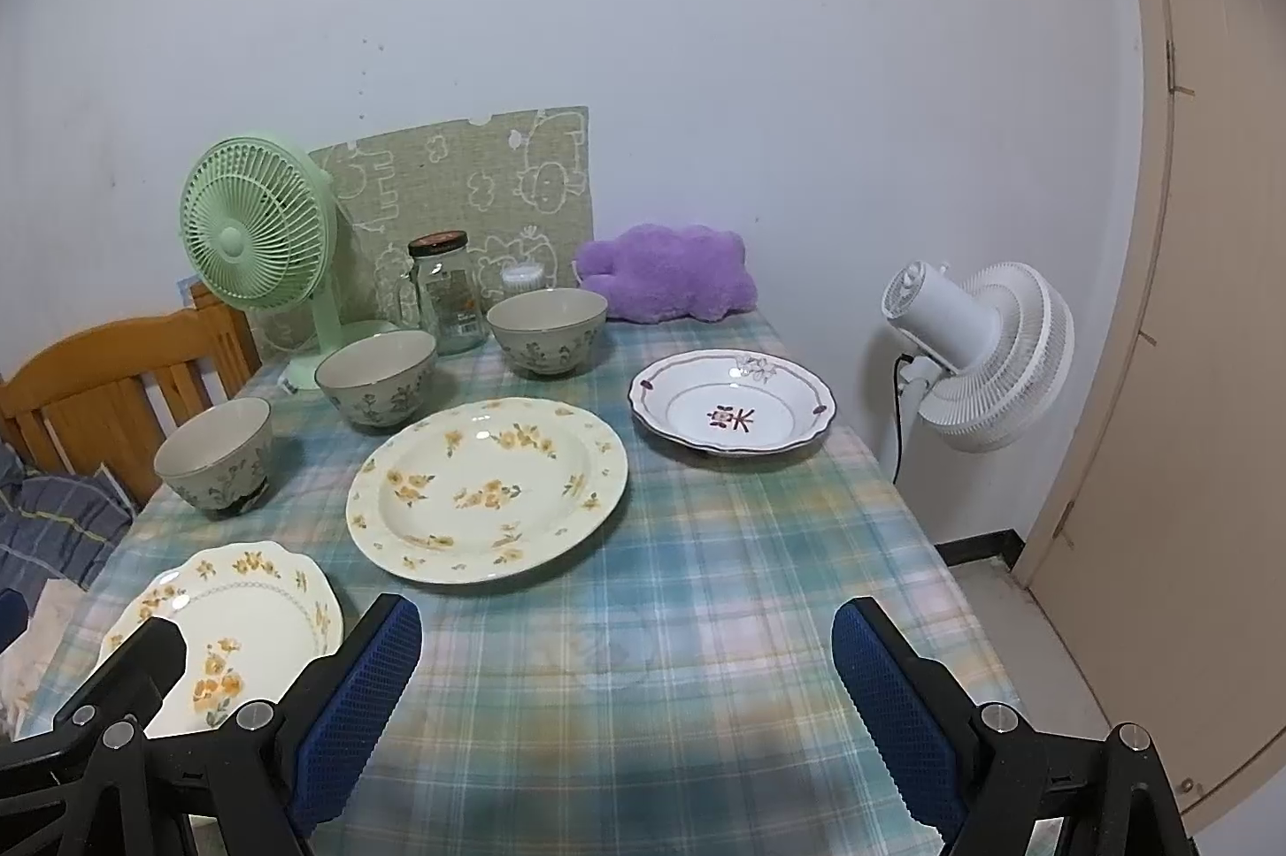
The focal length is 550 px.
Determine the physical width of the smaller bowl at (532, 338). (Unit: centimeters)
10.1 centimeters.
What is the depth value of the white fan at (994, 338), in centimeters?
58.6 centimeters.
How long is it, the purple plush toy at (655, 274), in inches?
8.4 inches.
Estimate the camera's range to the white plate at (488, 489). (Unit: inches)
15.9 inches.
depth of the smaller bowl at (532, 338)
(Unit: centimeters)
49.6 centimeters.
